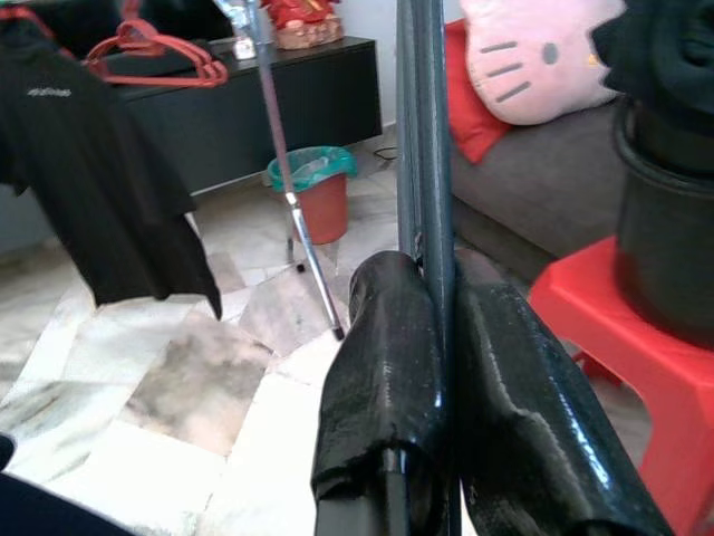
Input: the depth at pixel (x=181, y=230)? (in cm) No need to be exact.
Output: 97 centimetres.
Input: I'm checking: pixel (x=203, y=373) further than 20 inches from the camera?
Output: Yes.
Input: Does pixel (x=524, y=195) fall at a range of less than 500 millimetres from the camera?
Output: No.
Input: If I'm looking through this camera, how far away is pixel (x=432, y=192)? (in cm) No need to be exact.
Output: 9 centimetres.
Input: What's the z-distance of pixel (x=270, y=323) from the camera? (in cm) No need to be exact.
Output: 123 centimetres.
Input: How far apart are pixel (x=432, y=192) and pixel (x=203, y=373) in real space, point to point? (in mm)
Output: 1141 millimetres.
